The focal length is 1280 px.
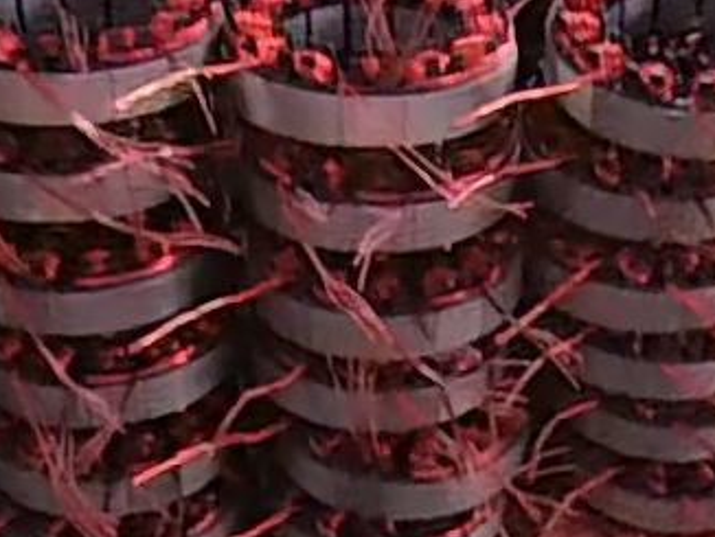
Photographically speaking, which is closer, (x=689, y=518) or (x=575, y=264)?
(x=575, y=264)

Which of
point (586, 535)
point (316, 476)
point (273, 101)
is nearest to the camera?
point (273, 101)

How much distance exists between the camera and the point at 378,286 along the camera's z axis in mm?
374

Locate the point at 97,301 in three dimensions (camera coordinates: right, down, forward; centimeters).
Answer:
(-7.8, 1.0, 38.9)

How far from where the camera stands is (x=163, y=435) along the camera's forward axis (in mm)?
421

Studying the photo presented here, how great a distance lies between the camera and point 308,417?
0.408 m

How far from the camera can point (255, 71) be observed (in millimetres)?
359

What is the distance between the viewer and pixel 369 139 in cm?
35.6

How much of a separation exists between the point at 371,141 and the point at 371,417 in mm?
95

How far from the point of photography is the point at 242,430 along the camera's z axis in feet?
1.363

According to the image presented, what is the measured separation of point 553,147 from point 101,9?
0.151m

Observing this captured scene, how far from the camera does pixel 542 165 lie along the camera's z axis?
0.386 meters

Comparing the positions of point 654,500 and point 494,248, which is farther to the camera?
point 654,500

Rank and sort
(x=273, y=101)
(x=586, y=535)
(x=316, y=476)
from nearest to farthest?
(x=273, y=101) < (x=316, y=476) < (x=586, y=535)

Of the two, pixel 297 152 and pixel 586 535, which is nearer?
pixel 297 152

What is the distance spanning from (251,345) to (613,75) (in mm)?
145

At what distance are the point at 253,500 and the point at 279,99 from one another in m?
0.153

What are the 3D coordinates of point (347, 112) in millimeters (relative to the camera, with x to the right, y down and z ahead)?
(-3, -43, 355)

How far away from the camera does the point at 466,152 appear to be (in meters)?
0.380

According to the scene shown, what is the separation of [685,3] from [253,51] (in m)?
0.144

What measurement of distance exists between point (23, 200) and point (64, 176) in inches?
0.54

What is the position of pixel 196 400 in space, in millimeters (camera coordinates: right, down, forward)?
(-52, 43, 421)

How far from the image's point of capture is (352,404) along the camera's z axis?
1.322 ft
